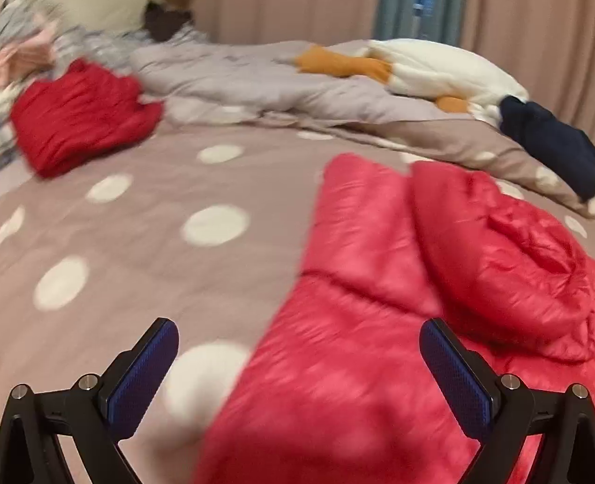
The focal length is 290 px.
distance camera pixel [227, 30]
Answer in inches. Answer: That's 46 in.
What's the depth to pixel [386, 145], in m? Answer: Estimated at 0.50 m.
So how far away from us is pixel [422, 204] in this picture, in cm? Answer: Estimated at 23 cm.
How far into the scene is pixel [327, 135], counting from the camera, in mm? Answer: Roughly 520 mm.
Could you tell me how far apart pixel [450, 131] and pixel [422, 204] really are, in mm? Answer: Approximately 343 mm.
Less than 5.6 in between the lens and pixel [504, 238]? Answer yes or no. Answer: no
